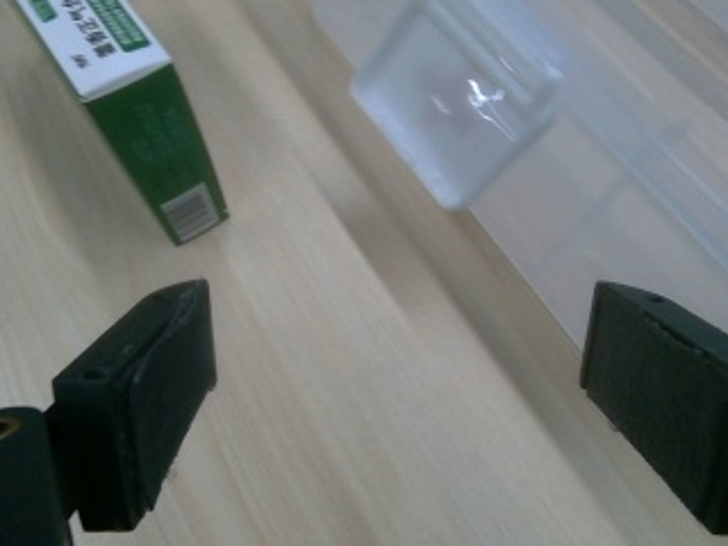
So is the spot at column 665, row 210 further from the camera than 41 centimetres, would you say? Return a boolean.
False
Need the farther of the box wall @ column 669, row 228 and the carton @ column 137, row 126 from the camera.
The box wall
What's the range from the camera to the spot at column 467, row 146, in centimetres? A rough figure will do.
17 centimetres
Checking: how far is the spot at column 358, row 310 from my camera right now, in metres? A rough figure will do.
0.22 metres
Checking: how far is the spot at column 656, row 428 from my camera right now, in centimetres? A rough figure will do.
8 centimetres
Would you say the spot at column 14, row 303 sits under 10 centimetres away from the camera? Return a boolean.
False
